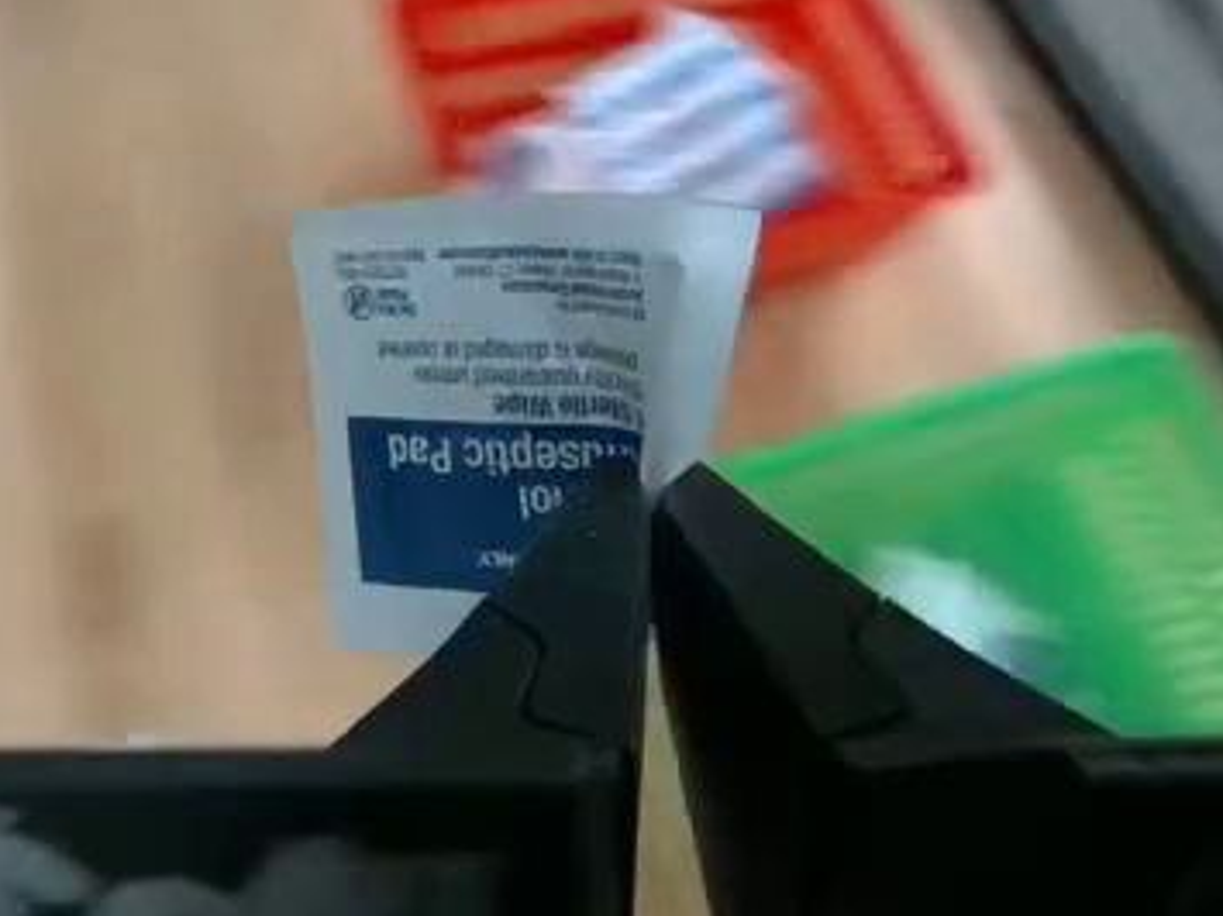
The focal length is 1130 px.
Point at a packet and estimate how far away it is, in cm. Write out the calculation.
Position in the image: (518, 318)
Endpoints: (318, 437), (719, 396)
Apparent size = sqrt((719 - 318)^2 + (437 - 396)^2) = 403 px
Real size: about 4.0 cm
Depth = focal length * real size / apparent size = 1130 * 4.0 / 403 = 11.2 cm
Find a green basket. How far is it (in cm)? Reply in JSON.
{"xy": [1069, 476], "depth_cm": 32.9}
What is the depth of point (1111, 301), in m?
0.370
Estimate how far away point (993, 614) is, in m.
0.308
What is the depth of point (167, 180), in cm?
36.0
